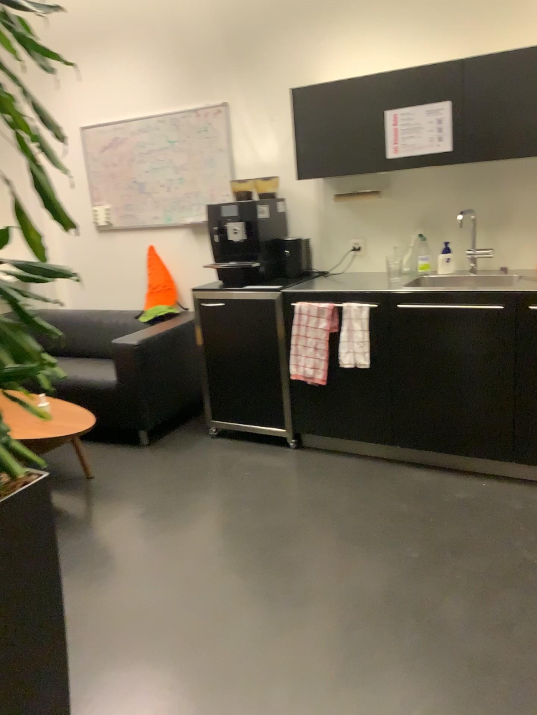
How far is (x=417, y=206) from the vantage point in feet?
10.6

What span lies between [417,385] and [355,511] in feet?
2.21

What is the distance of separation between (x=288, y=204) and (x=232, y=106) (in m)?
0.68

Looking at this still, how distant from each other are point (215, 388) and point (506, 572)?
1.90 meters

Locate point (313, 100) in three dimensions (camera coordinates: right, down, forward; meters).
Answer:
(0.23, -1.26, 3.03)

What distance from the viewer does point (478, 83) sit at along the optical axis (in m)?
2.64

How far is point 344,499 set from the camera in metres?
2.71

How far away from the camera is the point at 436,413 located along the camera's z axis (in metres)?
2.84

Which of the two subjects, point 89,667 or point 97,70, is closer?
point 89,667

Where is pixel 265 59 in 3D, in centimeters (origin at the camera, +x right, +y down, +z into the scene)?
(-1, -168, 344)

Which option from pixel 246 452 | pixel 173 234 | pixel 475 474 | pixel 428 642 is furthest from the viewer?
pixel 173 234

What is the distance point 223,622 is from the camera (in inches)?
78.2

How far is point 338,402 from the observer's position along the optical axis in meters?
3.09

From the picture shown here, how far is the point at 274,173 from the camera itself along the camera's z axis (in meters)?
3.57

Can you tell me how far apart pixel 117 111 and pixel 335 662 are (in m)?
3.54

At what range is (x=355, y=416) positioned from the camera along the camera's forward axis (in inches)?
121

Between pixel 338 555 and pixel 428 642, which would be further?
pixel 338 555

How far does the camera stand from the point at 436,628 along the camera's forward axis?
1.88 metres

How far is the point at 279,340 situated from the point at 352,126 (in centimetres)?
113

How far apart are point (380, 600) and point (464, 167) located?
2.15 meters

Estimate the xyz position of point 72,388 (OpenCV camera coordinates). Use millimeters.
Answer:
(-1176, 234, 3609)

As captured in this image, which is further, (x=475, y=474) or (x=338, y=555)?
(x=475, y=474)

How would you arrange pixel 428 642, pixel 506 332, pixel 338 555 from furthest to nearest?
1. pixel 506 332
2. pixel 338 555
3. pixel 428 642
